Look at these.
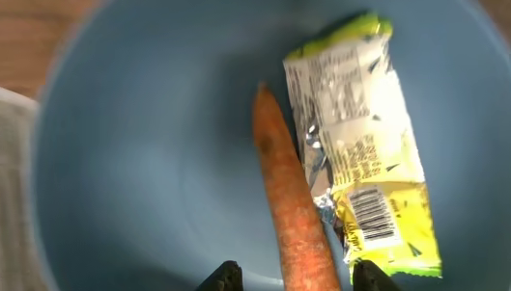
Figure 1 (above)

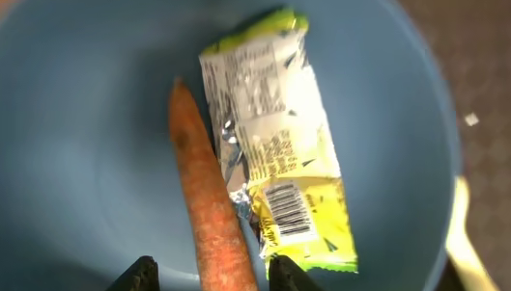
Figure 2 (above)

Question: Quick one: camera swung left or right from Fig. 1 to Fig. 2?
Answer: right

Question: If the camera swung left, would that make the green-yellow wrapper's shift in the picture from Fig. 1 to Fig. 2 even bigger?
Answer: no

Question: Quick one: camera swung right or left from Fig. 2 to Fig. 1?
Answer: left

